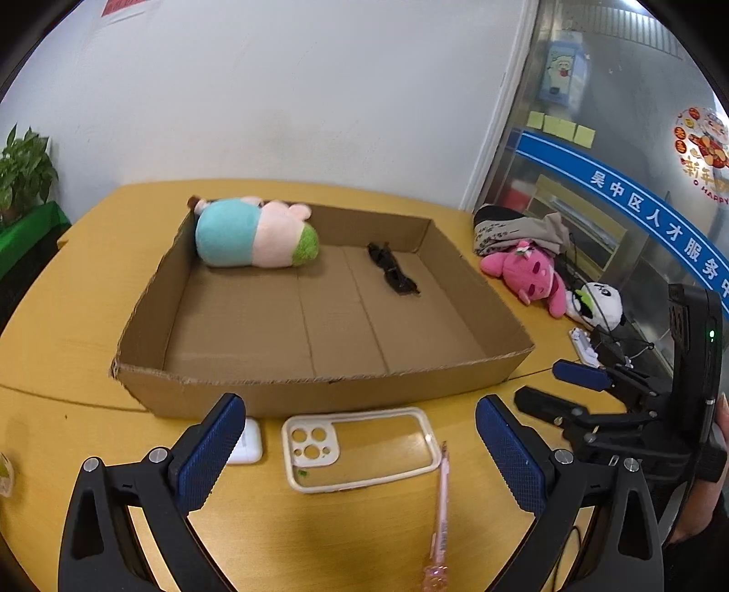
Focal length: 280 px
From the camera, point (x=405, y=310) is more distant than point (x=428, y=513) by 8.5 inches.
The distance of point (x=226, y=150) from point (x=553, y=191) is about 43.7 inches.
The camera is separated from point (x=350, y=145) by 31.2 inches.
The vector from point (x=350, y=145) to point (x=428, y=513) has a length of 37.2 inches.
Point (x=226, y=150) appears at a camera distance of 27.0 inches.
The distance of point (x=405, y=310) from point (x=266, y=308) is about 8.0 inches.
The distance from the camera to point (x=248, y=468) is 8.0 inches.
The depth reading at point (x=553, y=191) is 29.8 inches.
